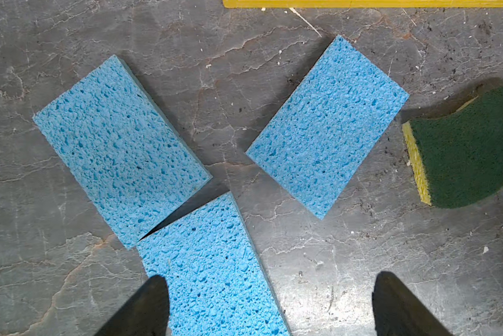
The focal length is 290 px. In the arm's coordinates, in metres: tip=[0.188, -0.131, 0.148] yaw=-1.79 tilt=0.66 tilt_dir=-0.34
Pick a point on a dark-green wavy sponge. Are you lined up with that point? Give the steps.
Dark-green wavy sponge: pixel (487, 148)
Where the gripper would land if lowered straight down: (256, 232)
Gap right in the picture ≈ 0.181 m
Gap up in the picture ≈ 0.062 m
Picture right, in the arm's axes = (cos(yaw), sin(yaw)) = (cos(-1.79), sin(-1.79)) = (-0.217, -0.976)
Picture up, in the arm's axes = (-sin(yaw), cos(yaw)) = (0.976, -0.217)
Move = gap right × picture right + gap up × picture up = 0.181 × (-0.217, -0.976) + 0.062 × (0.976, -0.217) = (0.021, -0.190) m
New position = tip + move = (0.188, -0.131) + (0.021, -0.190) = (0.209, -0.321) m
Distance to move = √(0.021² + (-0.190)²) = 0.191 m
Lined up (within 0.02 m)? 0.191 ≥ 0.02, so no
